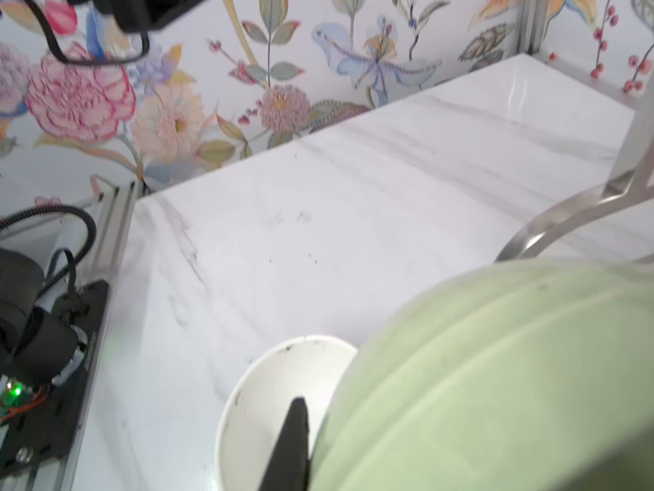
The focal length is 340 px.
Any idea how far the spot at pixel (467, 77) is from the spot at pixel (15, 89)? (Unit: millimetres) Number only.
697
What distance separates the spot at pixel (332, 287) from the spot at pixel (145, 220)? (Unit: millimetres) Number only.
335
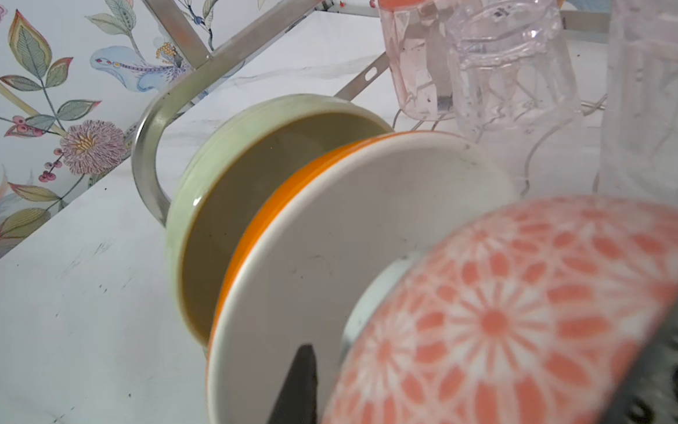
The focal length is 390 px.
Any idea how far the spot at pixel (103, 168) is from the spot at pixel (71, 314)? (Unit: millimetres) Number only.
316
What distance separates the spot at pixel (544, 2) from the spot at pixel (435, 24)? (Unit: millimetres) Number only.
61
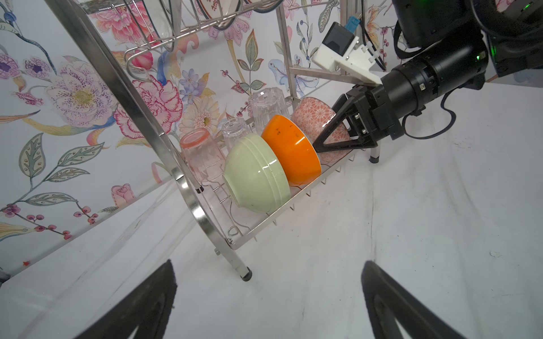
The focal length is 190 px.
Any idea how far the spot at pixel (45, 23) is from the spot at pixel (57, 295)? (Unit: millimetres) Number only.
450
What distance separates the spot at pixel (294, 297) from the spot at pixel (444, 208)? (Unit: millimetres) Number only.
252
